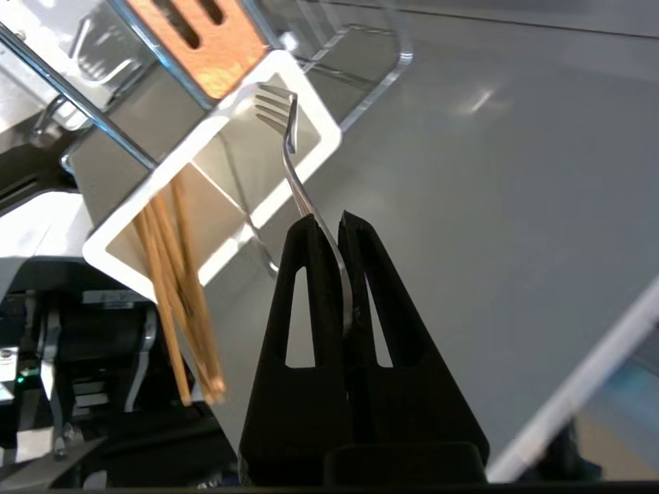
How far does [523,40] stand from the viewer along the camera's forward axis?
0.41 metres

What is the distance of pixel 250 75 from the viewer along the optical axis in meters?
0.23

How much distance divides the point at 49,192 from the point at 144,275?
0.39 metres

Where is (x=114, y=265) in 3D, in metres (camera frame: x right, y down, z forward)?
(-0.107, 0.009, 0.213)

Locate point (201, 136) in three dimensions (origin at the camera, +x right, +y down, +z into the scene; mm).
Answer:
(-66, -57, 226)

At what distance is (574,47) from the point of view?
0.38m

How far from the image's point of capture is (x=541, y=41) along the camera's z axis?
39.8cm

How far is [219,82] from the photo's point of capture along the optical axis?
225 millimetres

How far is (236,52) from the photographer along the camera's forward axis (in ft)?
0.74

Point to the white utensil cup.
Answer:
(213, 182)

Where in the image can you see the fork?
(289, 147)

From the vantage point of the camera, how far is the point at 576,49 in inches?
15.03

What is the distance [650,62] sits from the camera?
349mm
